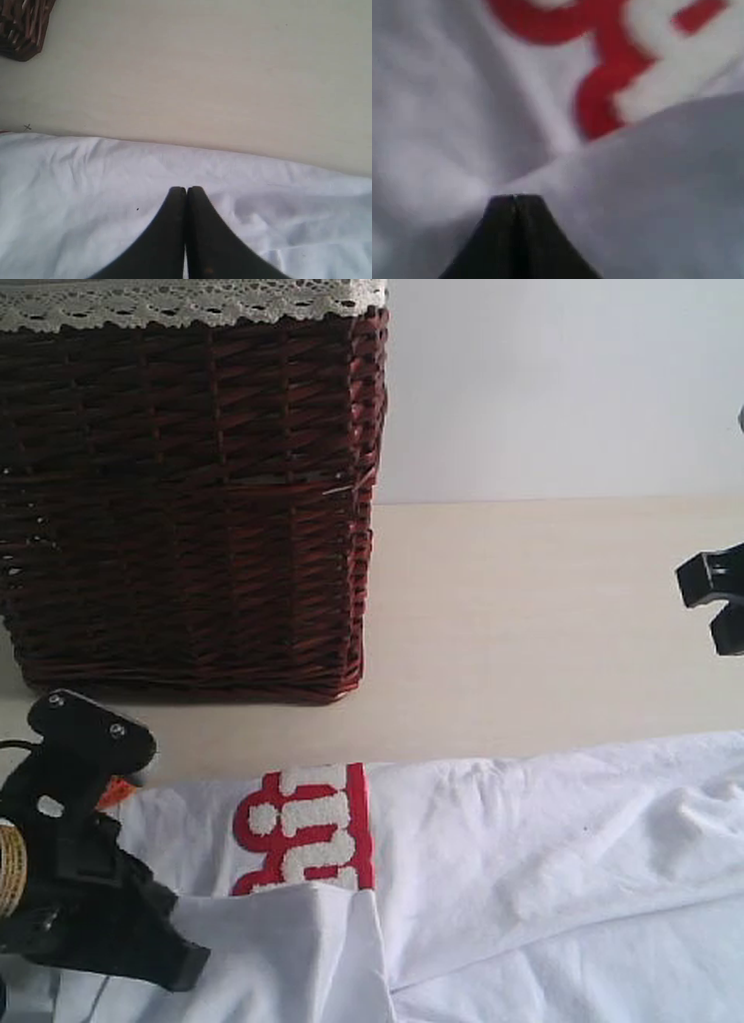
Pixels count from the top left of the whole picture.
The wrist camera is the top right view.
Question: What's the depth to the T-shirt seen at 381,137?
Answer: 129 mm

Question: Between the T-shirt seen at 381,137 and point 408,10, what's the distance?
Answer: 38 mm

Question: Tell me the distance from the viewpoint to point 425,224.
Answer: 126 mm

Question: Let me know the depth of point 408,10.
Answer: 133 mm

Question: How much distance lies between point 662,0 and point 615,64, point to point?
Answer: 28 mm

